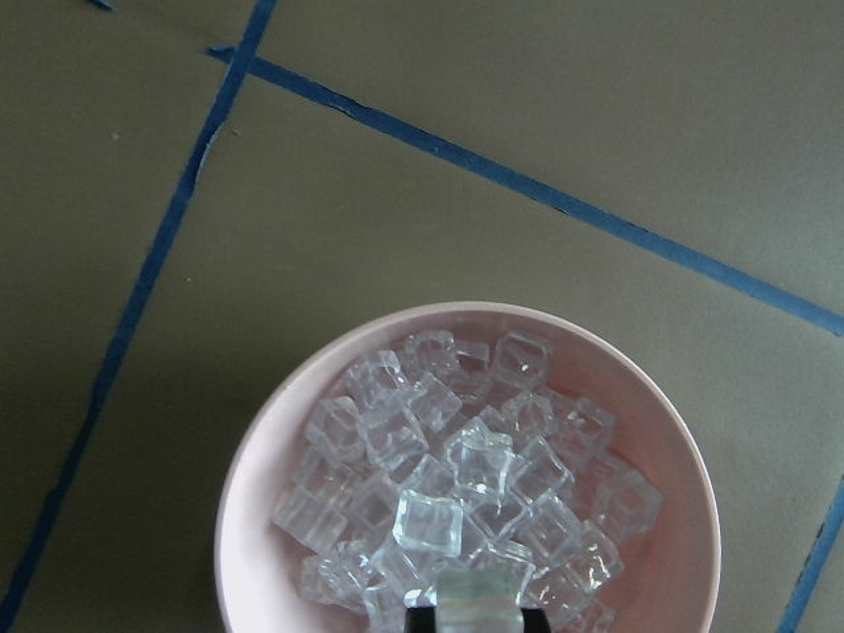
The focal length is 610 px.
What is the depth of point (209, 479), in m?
0.336
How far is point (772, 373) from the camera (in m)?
0.345
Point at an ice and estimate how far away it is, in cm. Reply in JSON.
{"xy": [429, 521], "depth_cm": 26.0}
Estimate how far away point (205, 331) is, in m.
0.334
